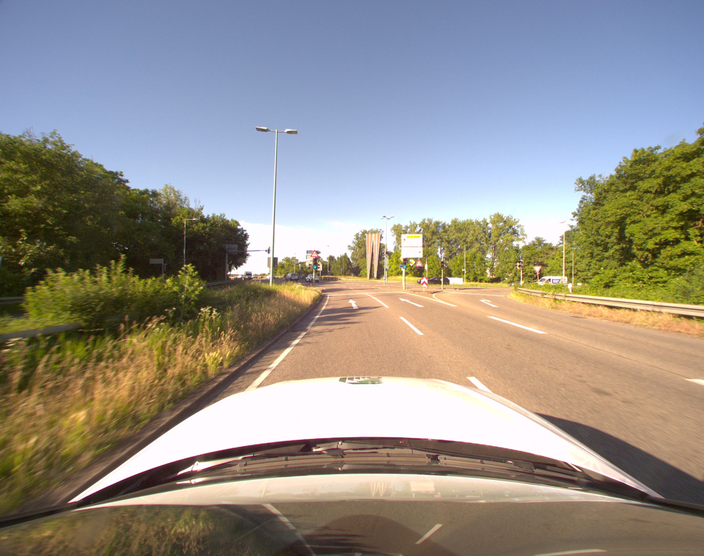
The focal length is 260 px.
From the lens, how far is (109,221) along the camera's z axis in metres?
18.5

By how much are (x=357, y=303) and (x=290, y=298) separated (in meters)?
4.36

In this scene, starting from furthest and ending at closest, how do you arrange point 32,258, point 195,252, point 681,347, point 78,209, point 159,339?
point 195,252 > point 78,209 > point 32,258 > point 681,347 > point 159,339

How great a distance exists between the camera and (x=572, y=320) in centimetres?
930

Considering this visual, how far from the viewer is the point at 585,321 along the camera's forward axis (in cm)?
925

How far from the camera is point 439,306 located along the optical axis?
42.9ft

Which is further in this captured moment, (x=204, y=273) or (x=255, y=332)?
(x=204, y=273)

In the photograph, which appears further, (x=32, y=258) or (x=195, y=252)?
(x=195, y=252)

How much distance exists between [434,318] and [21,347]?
9.34 metres

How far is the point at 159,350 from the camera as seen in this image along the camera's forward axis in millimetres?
4049

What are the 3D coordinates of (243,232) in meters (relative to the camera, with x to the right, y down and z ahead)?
(-25.17, -9.61, 58.47)

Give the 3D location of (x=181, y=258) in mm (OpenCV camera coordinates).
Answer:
(-26423, -2721, 39543)

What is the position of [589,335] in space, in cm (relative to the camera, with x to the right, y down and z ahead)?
(606, 153, 687)

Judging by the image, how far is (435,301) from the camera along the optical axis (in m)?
15.4

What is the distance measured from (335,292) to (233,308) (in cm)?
1845

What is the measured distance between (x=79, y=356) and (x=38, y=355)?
34 cm

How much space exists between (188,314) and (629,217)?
937 inches

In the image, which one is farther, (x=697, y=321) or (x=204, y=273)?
(x=204, y=273)

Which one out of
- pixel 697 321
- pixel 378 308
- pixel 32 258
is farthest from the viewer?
pixel 32 258

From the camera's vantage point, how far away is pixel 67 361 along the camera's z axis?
3.56 metres

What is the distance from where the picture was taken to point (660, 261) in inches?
661

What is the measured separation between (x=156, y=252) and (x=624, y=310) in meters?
34.9

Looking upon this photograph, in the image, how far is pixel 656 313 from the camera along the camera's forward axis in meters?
8.35
